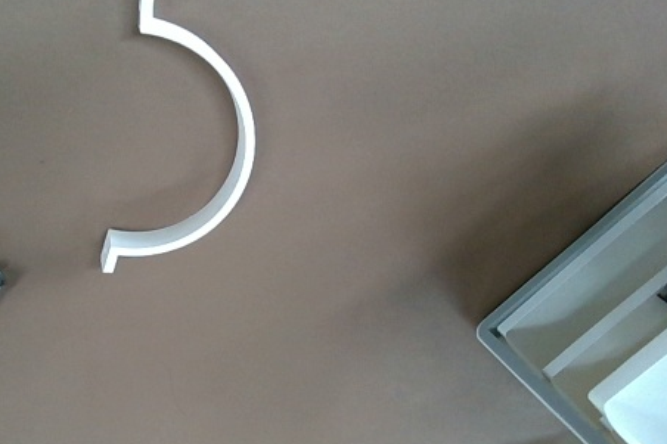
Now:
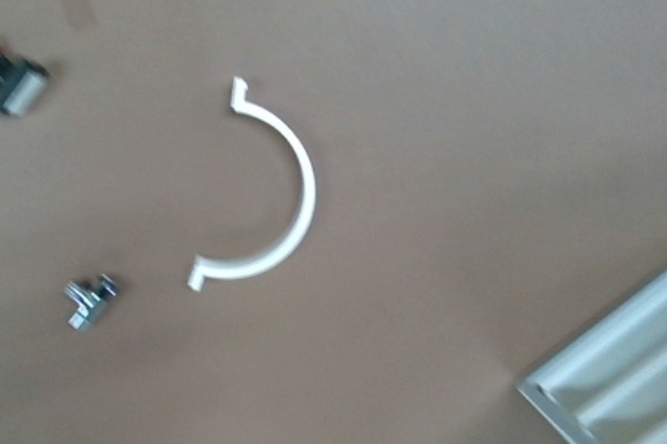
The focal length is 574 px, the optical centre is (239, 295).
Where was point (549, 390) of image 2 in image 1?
[506, 334]
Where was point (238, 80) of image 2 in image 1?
out of view
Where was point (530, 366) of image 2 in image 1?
[487, 310]
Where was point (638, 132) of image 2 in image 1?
[625, 40]
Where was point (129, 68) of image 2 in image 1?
out of view
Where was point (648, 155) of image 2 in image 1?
[631, 69]
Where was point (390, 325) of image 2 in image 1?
[343, 284]
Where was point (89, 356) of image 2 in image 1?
out of view
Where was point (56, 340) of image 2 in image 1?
out of view
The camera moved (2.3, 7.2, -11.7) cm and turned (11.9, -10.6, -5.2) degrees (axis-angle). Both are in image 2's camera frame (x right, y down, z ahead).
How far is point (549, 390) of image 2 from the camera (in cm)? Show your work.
Match in image 1: (506, 334)
Lens distortion: small
Corrected for the turn = (506, 334) rotated by (-11.9, 10.6, 5.2) degrees = (654, 503)
Disparity in y = 503 − 390 = 113 px
Pixels from centre = 503 − 295 = 208 px
Depth = (focal length × move down − pixels from centre × move ahead) ÷ disparity = (574 × 7.2 − 208 × (-11.7)) ÷ 113 = (4132.8 − (-2433.6)) ÷ 113 = 6566.4 ÷ 113 = 58.1 cm
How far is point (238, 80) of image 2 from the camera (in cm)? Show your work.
Match in image 1: out of view, so can't triangulate
Depth by eye ≈ 48.9 cm
